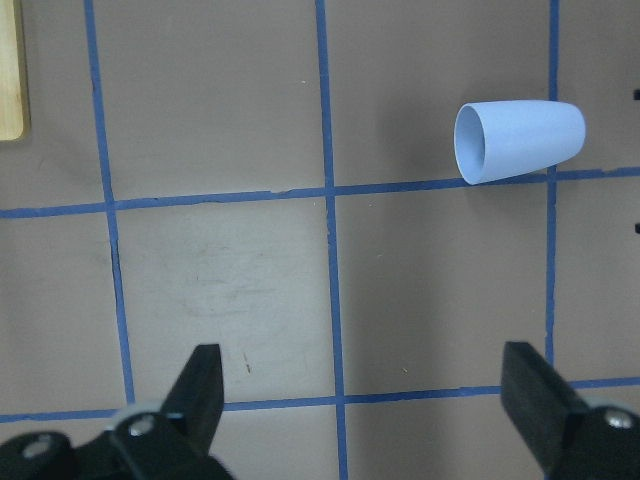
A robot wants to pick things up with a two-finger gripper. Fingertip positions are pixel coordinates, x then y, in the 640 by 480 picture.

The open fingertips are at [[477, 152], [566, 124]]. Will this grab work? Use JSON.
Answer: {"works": false, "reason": "too_narrow"}

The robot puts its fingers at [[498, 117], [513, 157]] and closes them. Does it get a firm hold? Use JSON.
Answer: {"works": false, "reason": "too_narrow"}

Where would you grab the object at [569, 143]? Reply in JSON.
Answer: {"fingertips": [[520, 90], [523, 184]]}

